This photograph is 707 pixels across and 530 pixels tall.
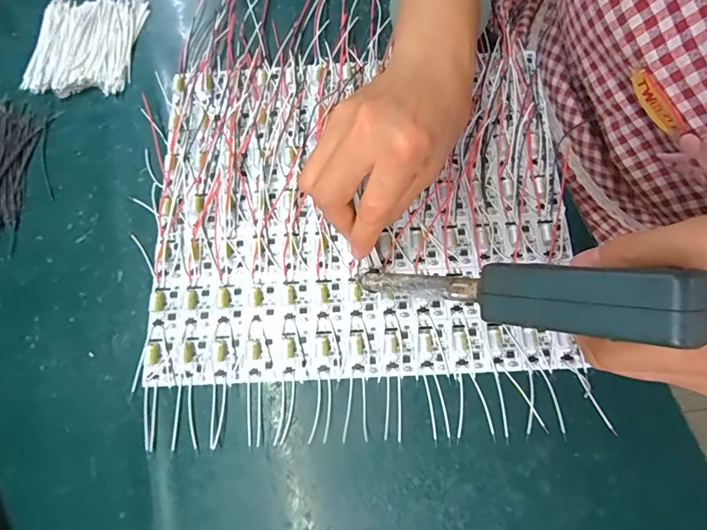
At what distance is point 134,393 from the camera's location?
282 millimetres

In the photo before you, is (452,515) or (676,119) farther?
(452,515)

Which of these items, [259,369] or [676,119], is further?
[259,369]

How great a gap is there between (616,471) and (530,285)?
0.523 feet

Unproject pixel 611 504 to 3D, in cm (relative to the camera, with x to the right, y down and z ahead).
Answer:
(15.2, 14.0, 24.9)

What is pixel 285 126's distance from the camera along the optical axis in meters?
0.321

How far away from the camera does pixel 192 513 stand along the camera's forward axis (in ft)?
0.858

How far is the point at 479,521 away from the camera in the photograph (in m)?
0.253

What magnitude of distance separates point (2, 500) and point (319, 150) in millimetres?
285

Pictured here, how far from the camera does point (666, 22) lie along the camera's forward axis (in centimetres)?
19.8

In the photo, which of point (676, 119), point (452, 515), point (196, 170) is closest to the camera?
point (676, 119)

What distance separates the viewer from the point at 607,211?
0.346 m

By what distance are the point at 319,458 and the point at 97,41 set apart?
14.35 inches

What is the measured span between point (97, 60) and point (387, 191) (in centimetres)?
28.1

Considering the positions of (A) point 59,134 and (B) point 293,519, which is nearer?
(B) point 293,519

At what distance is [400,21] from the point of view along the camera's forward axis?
27.4 centimetres

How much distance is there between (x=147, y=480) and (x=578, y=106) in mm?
400

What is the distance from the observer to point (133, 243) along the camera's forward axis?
0.311m

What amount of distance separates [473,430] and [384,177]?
165 millimetres

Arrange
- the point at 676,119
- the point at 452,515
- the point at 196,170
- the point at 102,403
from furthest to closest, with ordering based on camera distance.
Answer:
the point at 196,170, the point at 102,403, the point at 452,515, the point at 676,119

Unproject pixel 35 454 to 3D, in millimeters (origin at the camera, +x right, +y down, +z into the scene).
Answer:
(-197, 117, 275)

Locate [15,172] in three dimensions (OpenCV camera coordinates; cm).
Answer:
(-25.4, -7.0, 32.8)

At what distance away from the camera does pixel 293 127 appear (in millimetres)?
322
